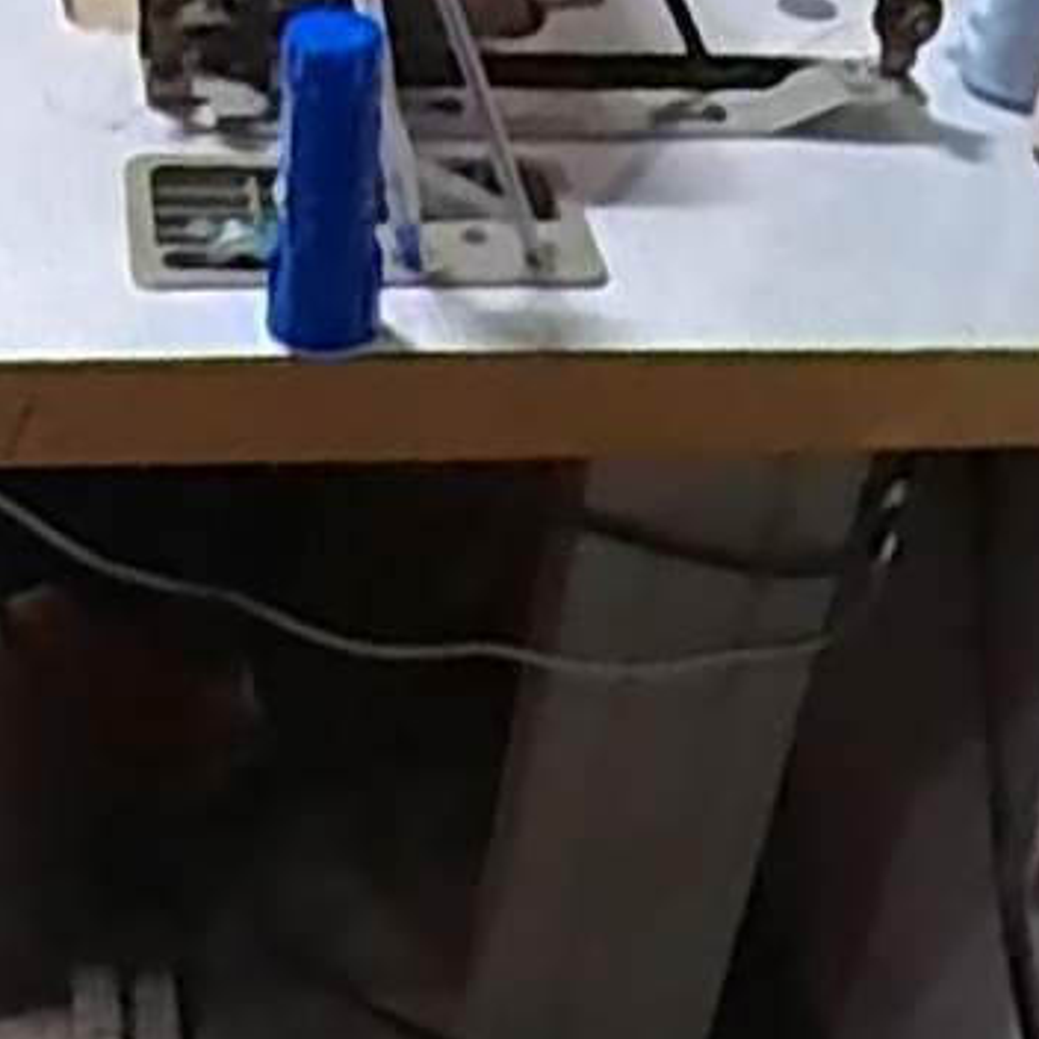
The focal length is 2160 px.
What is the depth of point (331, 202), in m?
0.60
